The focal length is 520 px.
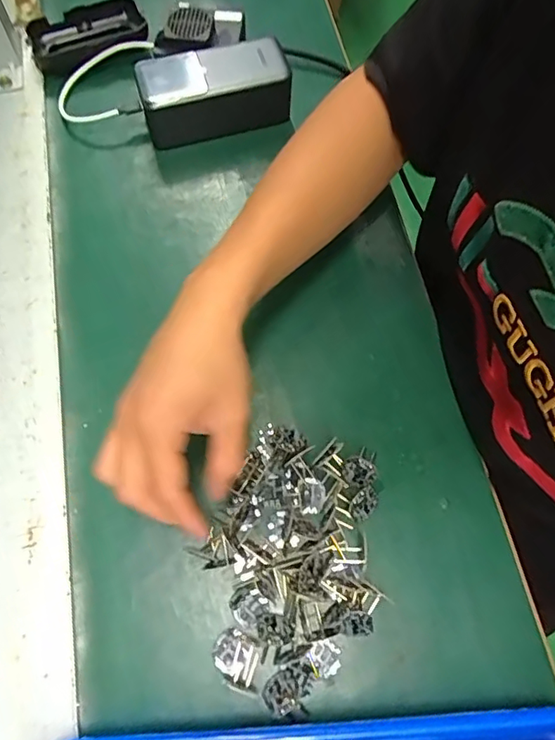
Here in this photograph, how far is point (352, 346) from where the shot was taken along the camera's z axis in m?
0.409

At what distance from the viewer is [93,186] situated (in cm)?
44.3

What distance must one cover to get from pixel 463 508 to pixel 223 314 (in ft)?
0.710

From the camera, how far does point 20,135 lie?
1.550 feet

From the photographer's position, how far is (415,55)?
0.324 meters

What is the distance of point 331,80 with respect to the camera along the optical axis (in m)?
0.509

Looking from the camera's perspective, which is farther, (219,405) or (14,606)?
(14,606)

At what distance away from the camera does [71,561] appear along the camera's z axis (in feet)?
1.141

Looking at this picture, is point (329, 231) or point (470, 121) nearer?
point (470, 121)

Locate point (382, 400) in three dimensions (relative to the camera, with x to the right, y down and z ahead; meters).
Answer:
(0.079, 0.023, 0.393)

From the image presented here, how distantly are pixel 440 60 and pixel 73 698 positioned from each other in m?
0.445

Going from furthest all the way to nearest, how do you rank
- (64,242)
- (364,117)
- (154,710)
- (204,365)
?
(64,242) → (364,117) → (154,710) → (204,365)

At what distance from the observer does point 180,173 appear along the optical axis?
0.465 m

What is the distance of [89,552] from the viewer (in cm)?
34.9

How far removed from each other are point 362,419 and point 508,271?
14.9 centimetres

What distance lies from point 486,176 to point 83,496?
32.9cm

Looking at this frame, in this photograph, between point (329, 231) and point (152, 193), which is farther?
point (152, 193)

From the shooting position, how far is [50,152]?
0.454m

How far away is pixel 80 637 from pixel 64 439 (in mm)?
130

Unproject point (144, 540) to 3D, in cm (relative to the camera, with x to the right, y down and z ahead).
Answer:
(-9.0, 11.5, 35.2)

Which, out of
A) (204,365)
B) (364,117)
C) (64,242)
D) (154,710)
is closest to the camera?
(204,365)

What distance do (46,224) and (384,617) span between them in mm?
397

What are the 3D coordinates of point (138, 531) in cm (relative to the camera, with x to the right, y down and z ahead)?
(-9.4, 11.0, 35.4)
